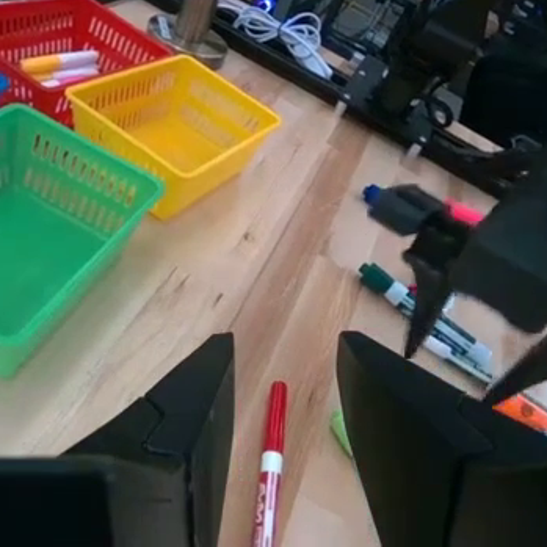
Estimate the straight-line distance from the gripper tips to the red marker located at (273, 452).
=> Approx. 7.3 inches.
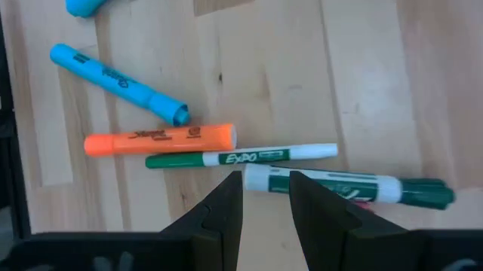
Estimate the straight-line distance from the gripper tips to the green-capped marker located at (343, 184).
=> Approx. 2.5 inches.
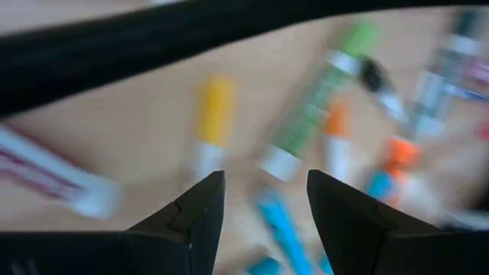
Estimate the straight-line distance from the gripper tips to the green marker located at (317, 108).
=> Approx. 2.9 inches.
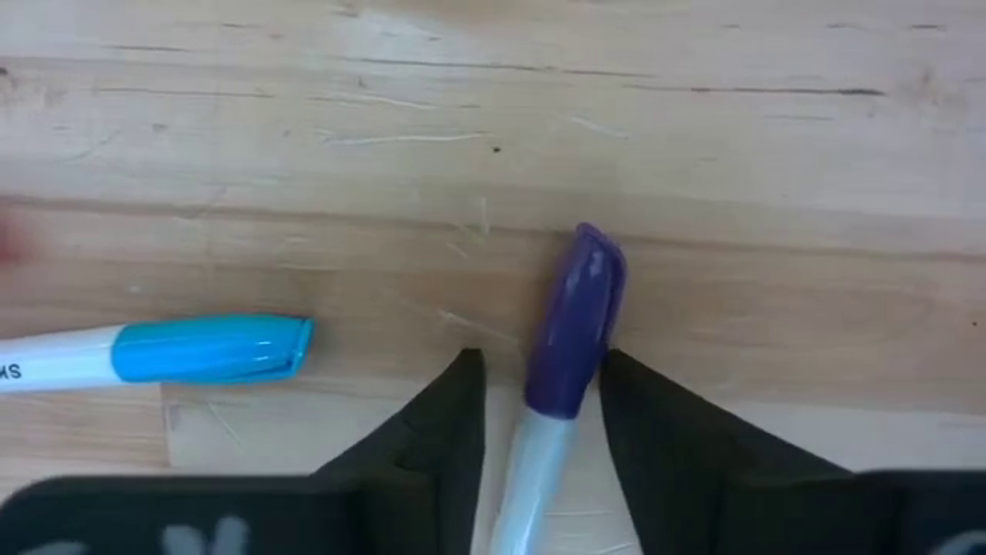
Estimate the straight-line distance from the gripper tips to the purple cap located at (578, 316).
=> Approx. 0.7 inches.
